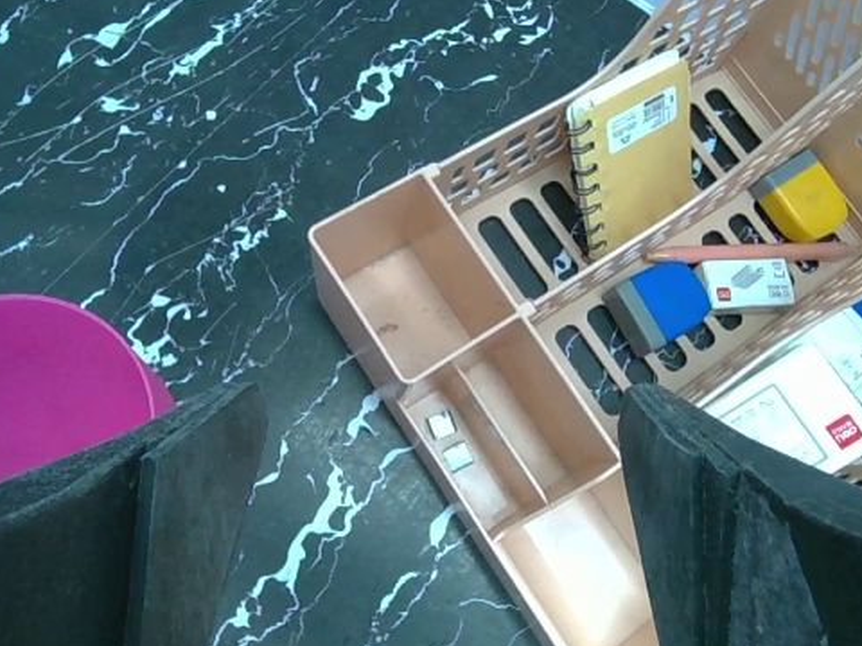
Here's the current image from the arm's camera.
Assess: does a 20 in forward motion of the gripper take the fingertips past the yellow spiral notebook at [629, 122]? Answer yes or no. yes
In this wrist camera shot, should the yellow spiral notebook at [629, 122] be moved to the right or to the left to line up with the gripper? left
